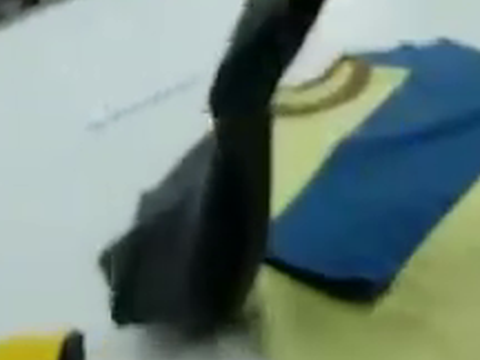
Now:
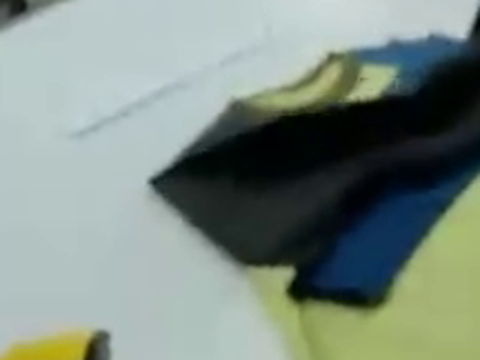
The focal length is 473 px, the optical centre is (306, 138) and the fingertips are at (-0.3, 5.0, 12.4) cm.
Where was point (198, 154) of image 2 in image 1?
[209, 150]
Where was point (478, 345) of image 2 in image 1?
out of view
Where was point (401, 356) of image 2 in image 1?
[403, 353]
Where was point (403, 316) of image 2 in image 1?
[405, 314]
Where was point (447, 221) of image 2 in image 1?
[451, 220]
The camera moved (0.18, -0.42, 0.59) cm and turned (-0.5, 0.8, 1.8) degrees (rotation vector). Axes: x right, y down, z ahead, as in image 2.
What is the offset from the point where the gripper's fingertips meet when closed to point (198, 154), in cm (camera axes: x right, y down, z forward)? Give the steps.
Same point in image 1: (209, 150)
Lens distortion: small
With the camera's turn undone = (209, 150) rotated by (0.5, -0.8, -1.8) degrees = (202, 149)
Disparity in y = 149 - 154 = -5 px, too small to triangulate
Depth by eye ~ 35.7 cm
Right of the camera = (x - centre x) * depth / focal length = (198 - 306) * 35.7 / 473 = -8.2 cm
Down from the camera = (y - centre y) * depth / focal length = (154 - 138) * 35.7 / 473 = 1.2 cm
Offset = (right, down, depth) - fingertips = (-8.2, 1.2, 35.7) - (-0.3, 5.0, 12.4) = (-7.9, -3.8, 23.3) cm
If I closed now, would that point be between the fingertips? no
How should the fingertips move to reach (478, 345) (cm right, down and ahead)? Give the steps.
Same point in image 1: out of view, so can't triangulate
Depth by eye ~ 20.8 cm
Right of the camera ~ 8.6 cm
Down from the camera ~ 10.3 cm
Offset = (right, down, depth) - fingertips = (8.6, 10.3, 20.8) - (-0.3, 5.0, 12.4) = (8.9, 5.3, 8.4) cm
If I closed now, would that point be between the fingertips? no
